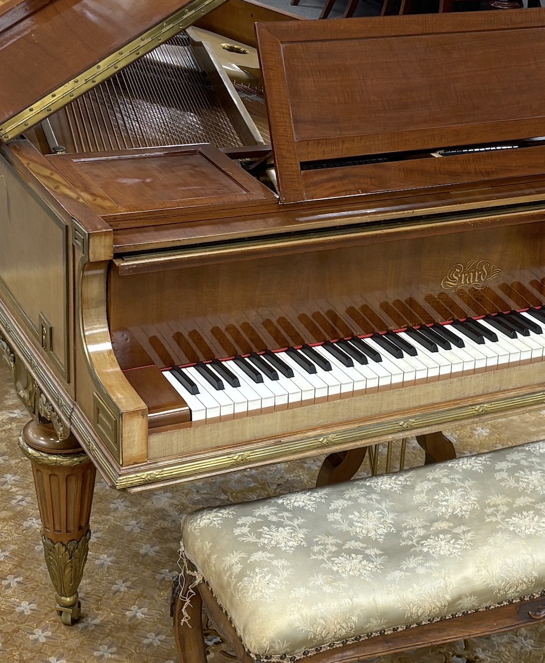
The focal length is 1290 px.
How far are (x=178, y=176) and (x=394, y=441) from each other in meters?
1.46

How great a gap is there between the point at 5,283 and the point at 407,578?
3.80 ft

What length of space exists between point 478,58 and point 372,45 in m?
0.25

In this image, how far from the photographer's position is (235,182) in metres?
2.55

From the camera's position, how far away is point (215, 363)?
8.40 feet

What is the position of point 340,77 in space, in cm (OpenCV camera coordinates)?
(13, -50, 251)

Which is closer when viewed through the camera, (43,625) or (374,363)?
(374,363)

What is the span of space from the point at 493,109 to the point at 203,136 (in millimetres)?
858

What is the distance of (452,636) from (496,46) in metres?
1.20

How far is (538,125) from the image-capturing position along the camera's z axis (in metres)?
2.69

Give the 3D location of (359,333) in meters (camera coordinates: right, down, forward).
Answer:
(0.18, 0.00, 2.68)

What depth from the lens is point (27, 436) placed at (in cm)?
288

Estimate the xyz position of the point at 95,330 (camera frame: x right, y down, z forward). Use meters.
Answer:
(-0.32, 0.00, 2.42)

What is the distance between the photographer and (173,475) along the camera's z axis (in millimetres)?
2383

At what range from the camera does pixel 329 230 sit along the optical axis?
2.52m

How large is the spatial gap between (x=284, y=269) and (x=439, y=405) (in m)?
0.43

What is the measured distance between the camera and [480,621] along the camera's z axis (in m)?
2.42

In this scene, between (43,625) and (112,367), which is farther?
(43,625)

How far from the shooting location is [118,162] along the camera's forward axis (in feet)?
8.70

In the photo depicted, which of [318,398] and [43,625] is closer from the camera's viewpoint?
[318,398]

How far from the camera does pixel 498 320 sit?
2763 millimetres
